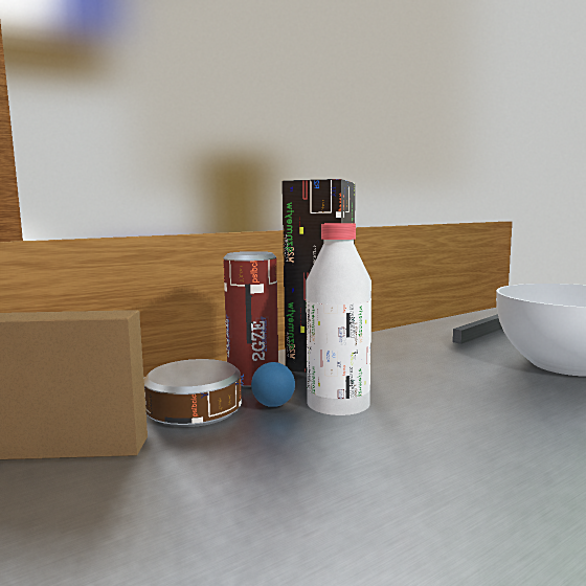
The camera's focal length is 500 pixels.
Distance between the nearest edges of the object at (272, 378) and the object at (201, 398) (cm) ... 0.9cm
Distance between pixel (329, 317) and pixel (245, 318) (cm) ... 9.9cm
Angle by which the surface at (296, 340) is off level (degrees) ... 90 deg
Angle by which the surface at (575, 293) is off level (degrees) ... 86 deg
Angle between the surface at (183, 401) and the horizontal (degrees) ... 90 deg
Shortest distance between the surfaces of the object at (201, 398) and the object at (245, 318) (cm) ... 1.6cm
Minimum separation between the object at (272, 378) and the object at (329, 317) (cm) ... 1.1cm
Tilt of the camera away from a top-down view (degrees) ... 81 deg
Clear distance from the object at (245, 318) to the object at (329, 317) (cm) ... 4.7cm
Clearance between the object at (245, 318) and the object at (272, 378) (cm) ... 2.2cm
